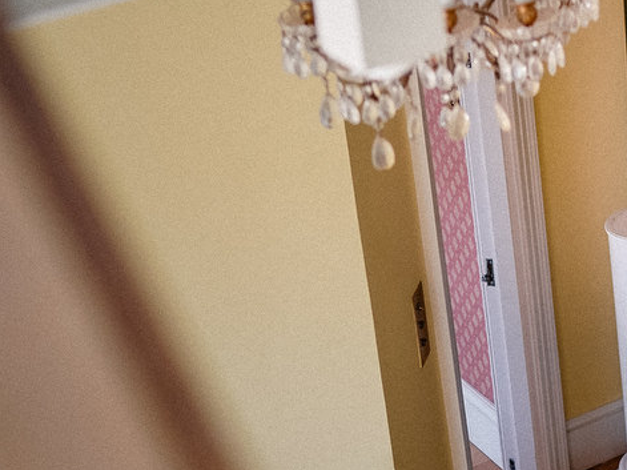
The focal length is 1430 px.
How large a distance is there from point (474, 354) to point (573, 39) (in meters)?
1.16

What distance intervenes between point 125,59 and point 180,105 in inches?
5.0

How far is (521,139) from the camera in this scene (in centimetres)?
408

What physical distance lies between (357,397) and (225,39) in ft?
2.54

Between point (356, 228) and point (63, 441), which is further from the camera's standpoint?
point (356, 228)

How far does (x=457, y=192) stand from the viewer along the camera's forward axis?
4.38 m

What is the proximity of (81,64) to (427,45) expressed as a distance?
1781mm

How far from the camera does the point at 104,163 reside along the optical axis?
100 inches

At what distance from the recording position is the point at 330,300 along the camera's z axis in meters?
2.77

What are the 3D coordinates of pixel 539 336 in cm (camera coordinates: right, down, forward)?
(69, 31, 435)

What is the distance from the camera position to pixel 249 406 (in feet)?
9.09

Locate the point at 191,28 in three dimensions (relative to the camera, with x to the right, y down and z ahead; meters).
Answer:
(-0.20, -0.35, 2.49)

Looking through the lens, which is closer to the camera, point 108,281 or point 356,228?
point 108,281

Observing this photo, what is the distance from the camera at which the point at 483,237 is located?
4.19 m

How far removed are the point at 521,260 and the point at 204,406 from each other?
159 inches

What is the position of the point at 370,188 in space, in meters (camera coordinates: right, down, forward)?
(0.11, -0.09, 2.80)

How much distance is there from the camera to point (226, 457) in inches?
8.8

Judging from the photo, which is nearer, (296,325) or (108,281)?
(108,281)

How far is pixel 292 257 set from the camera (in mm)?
2714

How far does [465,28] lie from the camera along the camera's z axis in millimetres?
1934

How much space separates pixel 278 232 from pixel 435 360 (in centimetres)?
67
